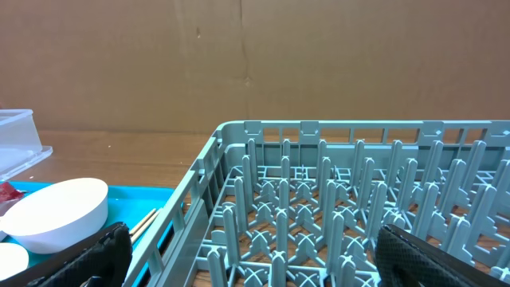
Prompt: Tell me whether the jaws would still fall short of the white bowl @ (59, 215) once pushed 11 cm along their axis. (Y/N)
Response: Y

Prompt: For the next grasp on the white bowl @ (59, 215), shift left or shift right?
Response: left

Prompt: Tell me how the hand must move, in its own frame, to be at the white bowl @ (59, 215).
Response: left by 28.0 cm, down by 17.8 cm and forward by 21.7 cm

